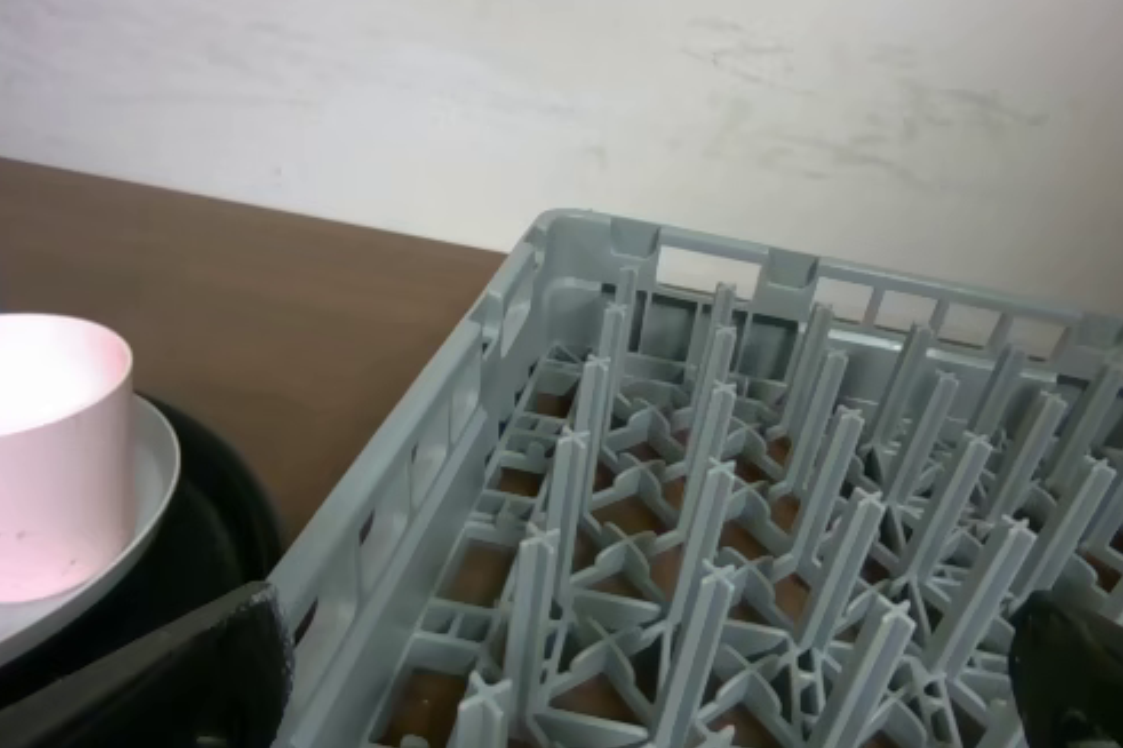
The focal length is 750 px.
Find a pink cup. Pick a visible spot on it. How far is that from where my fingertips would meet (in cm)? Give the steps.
Where the fingertips would meet: pixel (639, 624), depth: about 9.5 cm
Pink cup: pixel (24, 399), depth: about 27.6 cm
Ahead = object depth - fingertip depth = 27.6 - 9.5 = 18.1 cm
Right of the fingertips: about -23.2 cm
Down from the fingertips: about -1.7 cm
Straight-line distance = sqrt(ahead^2 + right^2 + down^2) = sqrt(18.1^2 + (-23.2)^2 + (-1.7)^2) = 29.5 cm
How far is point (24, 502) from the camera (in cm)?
23.8
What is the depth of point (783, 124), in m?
0.561
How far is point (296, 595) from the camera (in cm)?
17.5
